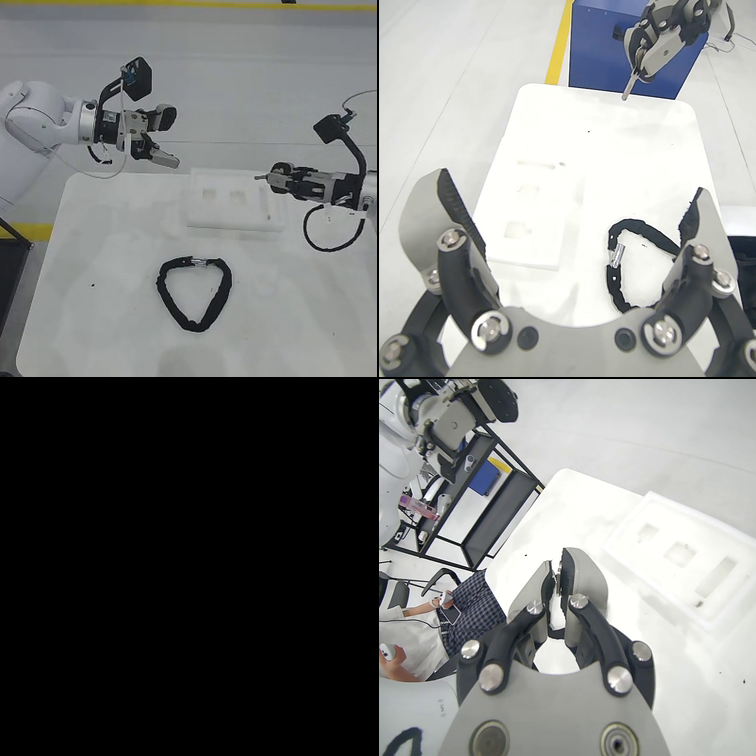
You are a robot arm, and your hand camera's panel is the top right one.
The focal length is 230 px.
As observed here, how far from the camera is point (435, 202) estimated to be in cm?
8.9

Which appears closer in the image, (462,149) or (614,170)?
(614,170)

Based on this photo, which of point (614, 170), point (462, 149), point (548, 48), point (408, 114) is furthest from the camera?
point (548, 48)

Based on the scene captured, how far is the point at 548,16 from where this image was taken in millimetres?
2106

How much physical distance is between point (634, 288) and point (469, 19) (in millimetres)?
2606

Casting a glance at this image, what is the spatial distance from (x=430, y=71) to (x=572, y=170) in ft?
5.712

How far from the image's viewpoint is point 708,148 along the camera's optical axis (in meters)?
1.457

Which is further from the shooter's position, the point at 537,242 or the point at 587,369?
the point at 537,242

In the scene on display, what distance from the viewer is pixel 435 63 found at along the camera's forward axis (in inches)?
68.44

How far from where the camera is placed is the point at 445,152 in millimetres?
1363

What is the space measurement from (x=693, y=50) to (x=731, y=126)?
4.006ft

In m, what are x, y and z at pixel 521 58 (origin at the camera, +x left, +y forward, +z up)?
(0.370, 1.797, 1.045)

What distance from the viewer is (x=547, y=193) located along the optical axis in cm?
54.3

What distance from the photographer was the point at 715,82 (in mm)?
1792

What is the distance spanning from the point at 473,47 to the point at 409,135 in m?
0.968

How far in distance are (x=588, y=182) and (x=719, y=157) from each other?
1.266 metres

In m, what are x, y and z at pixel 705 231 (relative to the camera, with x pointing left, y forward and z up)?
(-0.057, 0.092, -0.018)

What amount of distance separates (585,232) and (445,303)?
1.544 ft

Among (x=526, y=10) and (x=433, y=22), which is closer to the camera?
(x=433, y=22)

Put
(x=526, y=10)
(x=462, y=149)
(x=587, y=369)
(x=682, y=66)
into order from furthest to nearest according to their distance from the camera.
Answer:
1. (x=526, y=10)
2. (x=462, y=149)
3. (x=682, y=66)
4. (x=587, y=369)

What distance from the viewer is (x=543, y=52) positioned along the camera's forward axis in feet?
6.069

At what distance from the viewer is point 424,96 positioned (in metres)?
1.566

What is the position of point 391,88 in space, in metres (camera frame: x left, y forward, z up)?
(1.260, 1.594, 0.710)
